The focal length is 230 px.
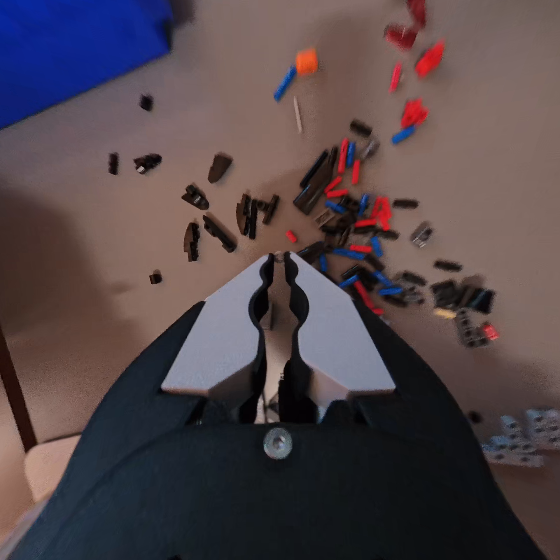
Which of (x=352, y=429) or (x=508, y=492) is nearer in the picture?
(x=352, y=429)

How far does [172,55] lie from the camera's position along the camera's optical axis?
0.622 feet

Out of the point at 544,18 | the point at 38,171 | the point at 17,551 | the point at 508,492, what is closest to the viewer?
the point at 17,551

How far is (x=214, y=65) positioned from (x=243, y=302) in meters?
0.20

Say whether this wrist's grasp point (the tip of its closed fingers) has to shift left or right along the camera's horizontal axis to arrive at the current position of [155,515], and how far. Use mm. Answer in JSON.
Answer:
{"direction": "left", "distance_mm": 21}

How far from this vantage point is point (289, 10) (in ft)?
0.57

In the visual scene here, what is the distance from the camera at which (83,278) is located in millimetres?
221

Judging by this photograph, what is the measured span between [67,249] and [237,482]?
27.0 cm

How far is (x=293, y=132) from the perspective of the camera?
18.2cm

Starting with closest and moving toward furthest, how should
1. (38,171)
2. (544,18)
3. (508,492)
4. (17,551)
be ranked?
(17,551), (544,18), (508,492), (38,171)

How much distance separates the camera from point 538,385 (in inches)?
6.73

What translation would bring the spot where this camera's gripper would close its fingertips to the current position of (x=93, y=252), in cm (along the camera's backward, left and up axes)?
(-6.6, 17.3, 1.0)

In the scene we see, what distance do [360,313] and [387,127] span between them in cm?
15.7

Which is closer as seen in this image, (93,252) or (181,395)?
(181,395)

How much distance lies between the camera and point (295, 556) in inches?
1.43

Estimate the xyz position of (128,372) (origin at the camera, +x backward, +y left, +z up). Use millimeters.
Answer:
(-68, 44, -27)

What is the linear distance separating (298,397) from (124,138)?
0.868ft

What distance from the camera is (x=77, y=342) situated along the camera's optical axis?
0.23 meters

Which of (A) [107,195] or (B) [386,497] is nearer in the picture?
(B) [386,497]

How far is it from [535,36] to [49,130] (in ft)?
1.25

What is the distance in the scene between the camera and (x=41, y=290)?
0.752ft

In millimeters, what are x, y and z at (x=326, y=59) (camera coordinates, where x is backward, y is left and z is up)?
(-173, -34, 162)

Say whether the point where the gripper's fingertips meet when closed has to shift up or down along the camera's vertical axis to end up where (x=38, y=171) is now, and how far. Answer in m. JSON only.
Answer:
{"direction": "up", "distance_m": 0.086}

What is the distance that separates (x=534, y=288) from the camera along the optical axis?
166mm

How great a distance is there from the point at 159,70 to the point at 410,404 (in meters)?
0.28

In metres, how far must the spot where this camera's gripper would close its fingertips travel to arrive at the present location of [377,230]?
0.08

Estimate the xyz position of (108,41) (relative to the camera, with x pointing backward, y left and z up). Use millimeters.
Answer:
(-167, 121, 169)
